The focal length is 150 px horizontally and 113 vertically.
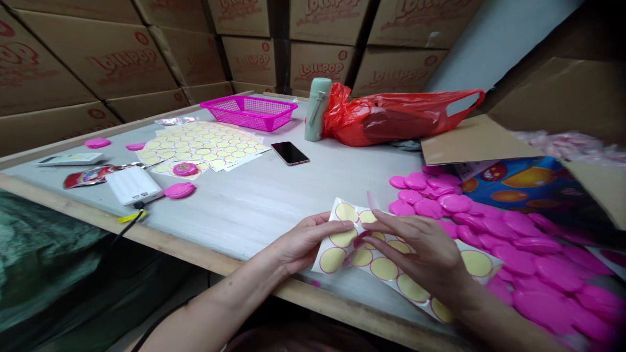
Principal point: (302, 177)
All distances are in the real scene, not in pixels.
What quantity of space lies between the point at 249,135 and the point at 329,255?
572 mm

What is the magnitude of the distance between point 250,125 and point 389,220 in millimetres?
650

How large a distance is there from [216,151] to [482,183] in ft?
2.379

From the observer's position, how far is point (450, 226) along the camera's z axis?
32.0 centimetres

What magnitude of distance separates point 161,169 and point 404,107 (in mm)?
740

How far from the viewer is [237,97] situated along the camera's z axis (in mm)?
757

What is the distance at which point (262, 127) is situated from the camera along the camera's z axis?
0.627m

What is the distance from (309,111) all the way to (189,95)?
49.49 inches

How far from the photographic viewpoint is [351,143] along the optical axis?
0.558 m

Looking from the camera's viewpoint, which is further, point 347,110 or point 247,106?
point 247,106

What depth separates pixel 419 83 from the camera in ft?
3.453

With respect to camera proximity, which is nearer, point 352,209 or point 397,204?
point 352,209

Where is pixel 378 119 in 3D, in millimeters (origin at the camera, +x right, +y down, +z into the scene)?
(244, -249, 496)

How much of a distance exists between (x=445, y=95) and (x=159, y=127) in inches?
38.02

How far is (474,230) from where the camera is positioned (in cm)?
30.9

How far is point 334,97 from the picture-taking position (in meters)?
0.552

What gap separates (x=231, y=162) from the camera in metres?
0.454

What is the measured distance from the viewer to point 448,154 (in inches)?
15.53

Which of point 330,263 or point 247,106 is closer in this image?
point 330,263

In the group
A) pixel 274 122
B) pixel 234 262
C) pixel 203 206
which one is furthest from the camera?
pixel 274 122

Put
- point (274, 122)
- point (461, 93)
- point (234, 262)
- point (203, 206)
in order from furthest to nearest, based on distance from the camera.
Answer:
1. point (274, 122)
2. point (461, 93)
3. point (203, 206)
4. point (234, 262)

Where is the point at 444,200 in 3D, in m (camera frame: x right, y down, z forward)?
(0.325, 0.071, 0.352)

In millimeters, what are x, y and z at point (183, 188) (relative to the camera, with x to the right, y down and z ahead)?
(-275, 36, 354)
